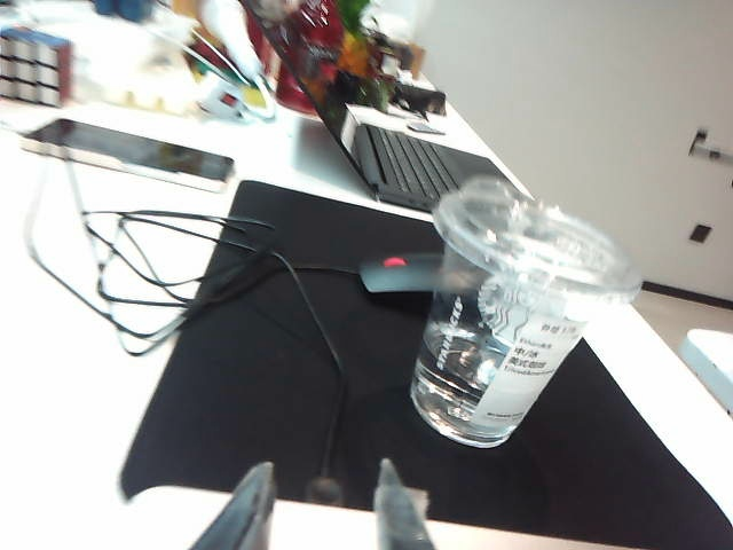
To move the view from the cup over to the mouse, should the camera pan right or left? left
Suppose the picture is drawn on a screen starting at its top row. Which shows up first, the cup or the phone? the phone
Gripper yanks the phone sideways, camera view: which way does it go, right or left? right
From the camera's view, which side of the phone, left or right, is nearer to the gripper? right
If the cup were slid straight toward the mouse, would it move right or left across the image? left
